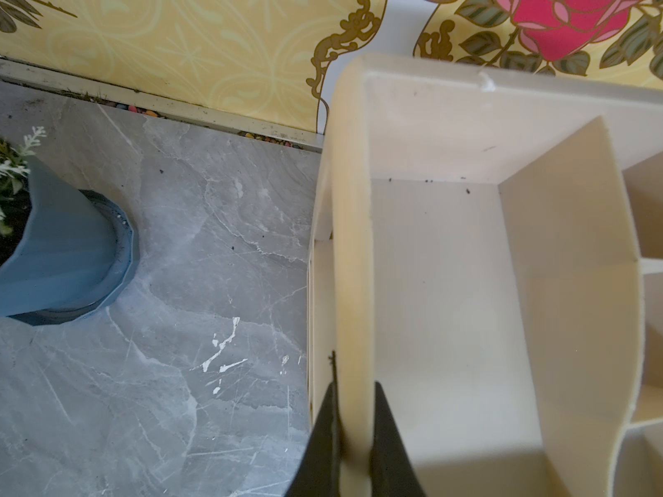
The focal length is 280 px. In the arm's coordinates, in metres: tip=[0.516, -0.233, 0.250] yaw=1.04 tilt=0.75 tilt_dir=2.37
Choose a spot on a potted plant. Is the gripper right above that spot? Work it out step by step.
Potted plant: pixel (44, 256)
Where the gripper would land: (350, 398)
Gap right in the picture ≈ -0.199 m
Gap up in the picture ≈ 0.068 m
Picture right, in the arm's axes = (cos(yaw), sin(yaw)) = (cos(1.04), sin(1.04)) = (0.506, 0.862)
Picture up, in the arm's axes = (-sin(yaw), cos(yaw)) = (-0.862, 0.506)
Move = gap right × picture right + gap up × picture up = -0.199 × (0.506, 0.862) + 0.068 × (-0.862, 0.506) = (-0.159, -0.137) m
Target = tip + move = (0.516, -0.233) + (-0.159, -0.137) = (0.357, -0.370) m
Length of the move = √((-0.159)² + (-0.137)²) = 0.210 m
Lined up (within 0.02 m)? 0.210 ≥ 0.02, so no
